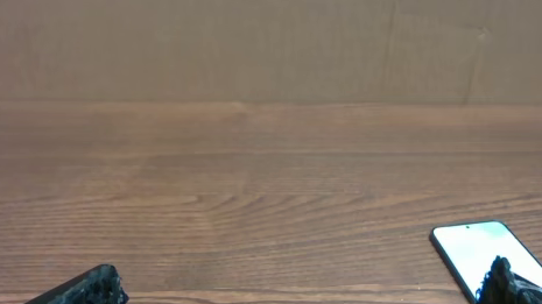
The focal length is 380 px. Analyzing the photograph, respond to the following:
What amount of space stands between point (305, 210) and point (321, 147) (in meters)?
0.131

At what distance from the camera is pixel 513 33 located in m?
0.557

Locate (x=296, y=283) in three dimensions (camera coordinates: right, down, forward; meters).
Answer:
(0.021, 0.106, 0.305)

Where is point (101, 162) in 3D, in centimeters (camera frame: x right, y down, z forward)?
(-20.3, 1.3, 47.8)

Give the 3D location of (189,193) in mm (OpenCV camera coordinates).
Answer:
(-86, 45, 417)

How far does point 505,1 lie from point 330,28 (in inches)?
10.51

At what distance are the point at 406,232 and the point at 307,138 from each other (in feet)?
0.685

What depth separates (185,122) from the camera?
56.6 centimetres

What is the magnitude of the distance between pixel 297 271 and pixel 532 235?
230mm

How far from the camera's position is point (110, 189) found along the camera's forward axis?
0.429m

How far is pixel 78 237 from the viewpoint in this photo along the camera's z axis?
0.364 meters

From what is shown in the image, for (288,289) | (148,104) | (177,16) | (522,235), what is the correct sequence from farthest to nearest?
1. (148,104)
2. (177,16)
3. (522,235)
4. (288,289)

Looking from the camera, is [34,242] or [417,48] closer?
[34,242]

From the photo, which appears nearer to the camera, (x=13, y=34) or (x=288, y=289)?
(x=288, y=289)

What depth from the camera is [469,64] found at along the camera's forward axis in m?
0.584

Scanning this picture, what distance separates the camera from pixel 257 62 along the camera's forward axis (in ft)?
1.974

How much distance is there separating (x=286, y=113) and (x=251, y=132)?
0.079 m

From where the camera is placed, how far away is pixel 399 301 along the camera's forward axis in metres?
0.285

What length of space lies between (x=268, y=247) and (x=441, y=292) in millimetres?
149

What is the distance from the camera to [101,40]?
1.962 feet

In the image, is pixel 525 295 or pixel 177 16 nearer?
pixel 525 295

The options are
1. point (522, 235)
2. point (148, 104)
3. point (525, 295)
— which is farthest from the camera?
point (148, 104)

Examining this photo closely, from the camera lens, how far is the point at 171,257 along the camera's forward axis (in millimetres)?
335
